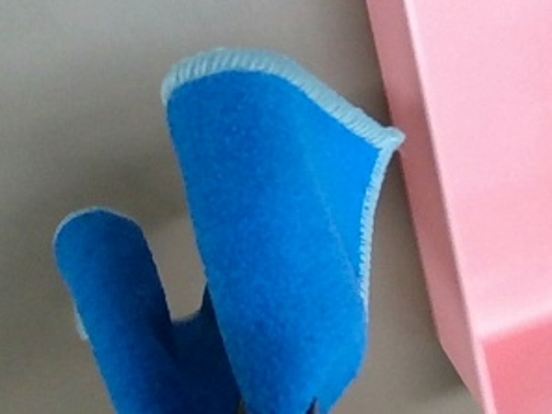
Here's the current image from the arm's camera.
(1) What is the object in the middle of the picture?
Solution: A folded blue cloth with light-blue stitched edging
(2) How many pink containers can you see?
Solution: You can see one pink container.
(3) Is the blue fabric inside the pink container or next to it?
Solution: The blue fabric is next to the pink container, not inside it.
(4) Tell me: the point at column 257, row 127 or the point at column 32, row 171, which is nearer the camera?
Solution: the point at column 257, row 127
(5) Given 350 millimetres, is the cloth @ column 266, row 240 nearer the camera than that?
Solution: yes
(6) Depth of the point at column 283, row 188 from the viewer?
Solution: 155 millimetres
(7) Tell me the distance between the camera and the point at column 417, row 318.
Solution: 498 millimetres
